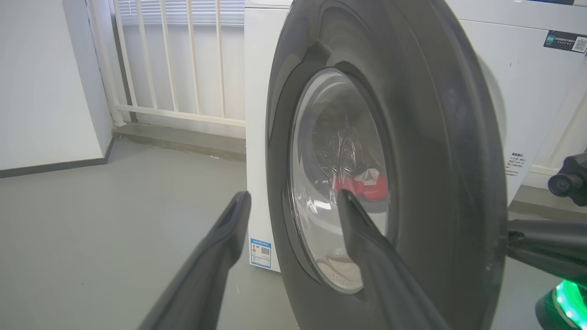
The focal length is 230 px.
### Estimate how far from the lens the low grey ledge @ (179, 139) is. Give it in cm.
Roughly 147.9 centimeters.

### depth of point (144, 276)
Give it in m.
The camera is 0.656 meters from point (144, 276).

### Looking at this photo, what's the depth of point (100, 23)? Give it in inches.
Estimated at 44.5 inches.

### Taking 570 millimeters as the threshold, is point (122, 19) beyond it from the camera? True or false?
True

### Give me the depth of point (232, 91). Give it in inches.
Roughly 49.2 inches from the viewpoint.

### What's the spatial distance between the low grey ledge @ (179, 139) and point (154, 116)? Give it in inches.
Around 10.6 inches.

